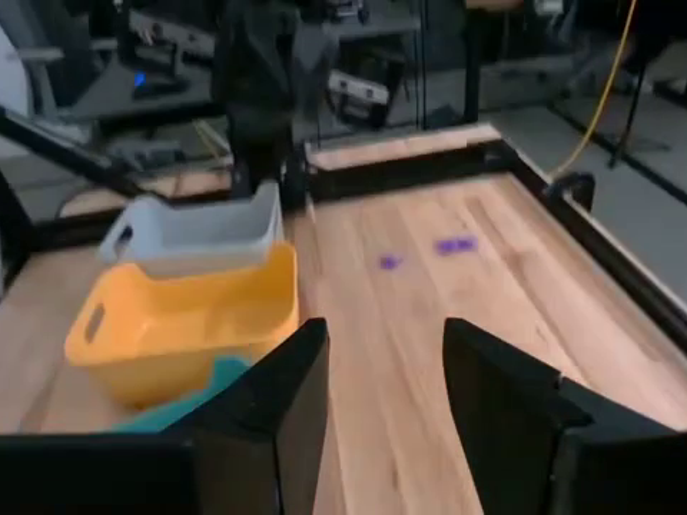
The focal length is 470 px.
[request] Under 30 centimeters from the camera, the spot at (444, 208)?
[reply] Nope
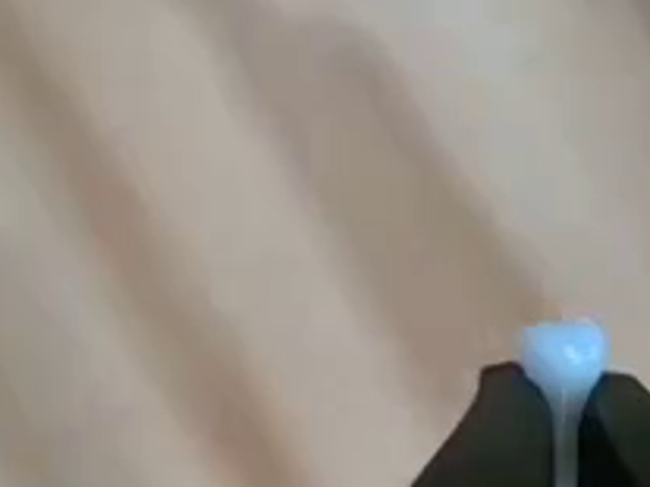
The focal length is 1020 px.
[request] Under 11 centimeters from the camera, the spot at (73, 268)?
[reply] Nope
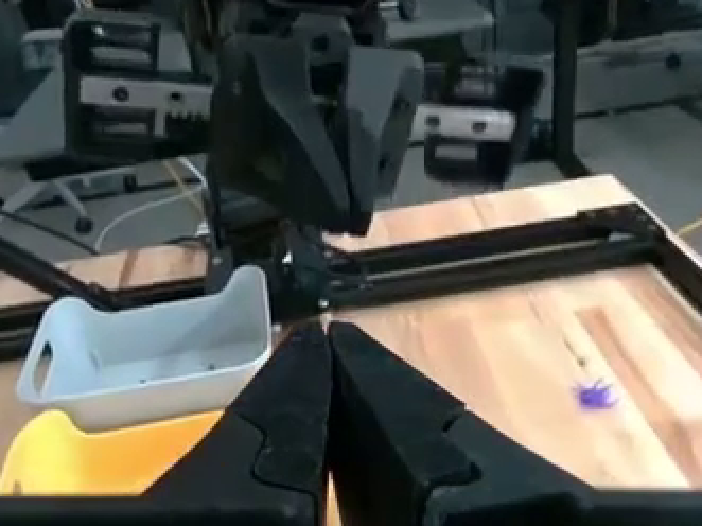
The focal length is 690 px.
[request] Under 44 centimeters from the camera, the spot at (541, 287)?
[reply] Nope
